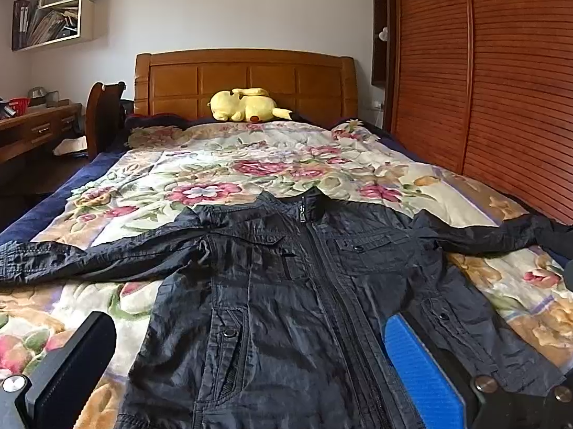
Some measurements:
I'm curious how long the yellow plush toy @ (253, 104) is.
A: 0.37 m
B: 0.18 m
A: 0.37 m

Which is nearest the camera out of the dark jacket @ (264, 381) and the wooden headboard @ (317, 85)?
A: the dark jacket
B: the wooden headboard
A: the dark jacket

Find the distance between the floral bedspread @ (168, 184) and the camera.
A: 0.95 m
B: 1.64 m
A: 0.95 m

